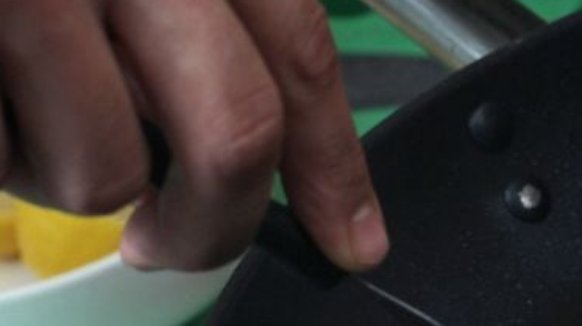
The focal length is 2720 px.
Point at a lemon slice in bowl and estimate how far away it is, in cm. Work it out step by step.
Pixel: (64, 237)
Endpoints: (21, 239), (124, 231)
Apparent span = √((124 − 21)² + (239 − 231)²) = 103 px
Actual span ≈ 3.0 cm
Distance from the camera = focal length × actual span ÷ apparent span = 2720 × 3.0 ÷ 103 = 79.2 cm
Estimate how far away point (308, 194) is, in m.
0.56
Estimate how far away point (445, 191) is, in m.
0.71
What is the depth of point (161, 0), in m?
0.51
